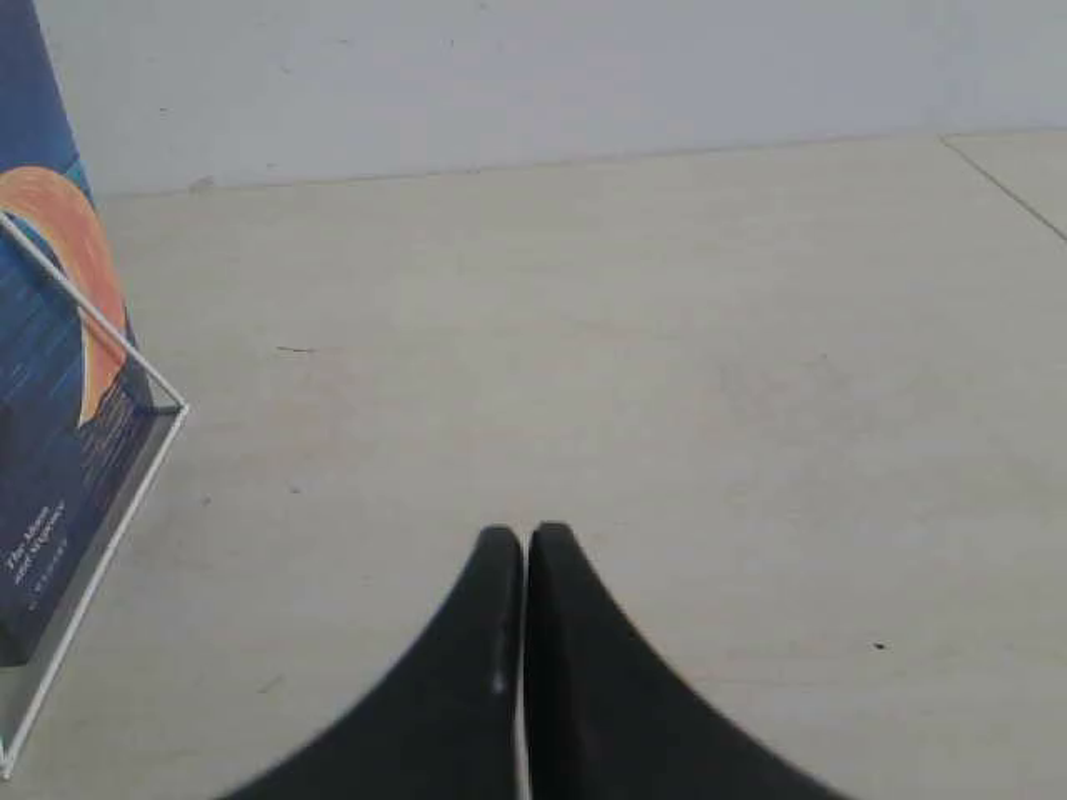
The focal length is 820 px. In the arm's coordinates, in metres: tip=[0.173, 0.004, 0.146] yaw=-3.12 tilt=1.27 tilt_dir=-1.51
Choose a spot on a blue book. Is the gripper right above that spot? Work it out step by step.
Blue book: at (50, 435)
Spot straight below the gripper: below the picture
Offset right in the picture ≈ -0.198 m
Offset up in the picture ≈ 0.165 m
Picture right, in the arm's axes = (cos(yaw), sin(yaw)) = (cos(-3.12), sin(-3.12)) = (-1.000, -0.022)
Picture up, in the arm's axes = (-sin(yaw), cos(yaw)) = (0.022, -1.000)
Move = offset right × picture right + offset up × picture up = -0.198 × (-1.000, -0.022) + 0.165 × (0.022, -1.000) = (0.202, -0.161) m
Goal = tip + move = (0.173, 0.004) + (0.202, -0.161) = (0.375, -0.157) m
Length of the move = √(0.202² + (-0.161)²) = 0.258 m
Lined up (within 0.02 m)? 0.258 ≥ 0.02, so no
